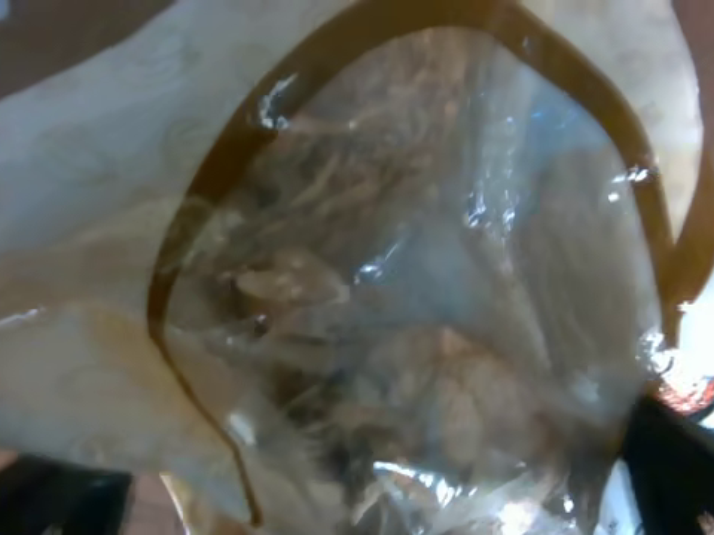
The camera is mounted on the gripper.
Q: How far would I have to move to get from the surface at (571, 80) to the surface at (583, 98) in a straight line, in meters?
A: 0.004m
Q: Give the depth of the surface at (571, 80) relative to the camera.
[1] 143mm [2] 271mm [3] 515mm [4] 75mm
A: 4
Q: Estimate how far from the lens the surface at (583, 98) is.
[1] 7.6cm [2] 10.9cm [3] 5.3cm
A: 1
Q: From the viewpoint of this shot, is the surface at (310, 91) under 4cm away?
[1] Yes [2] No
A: 2
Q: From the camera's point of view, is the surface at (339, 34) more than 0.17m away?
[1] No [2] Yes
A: 1
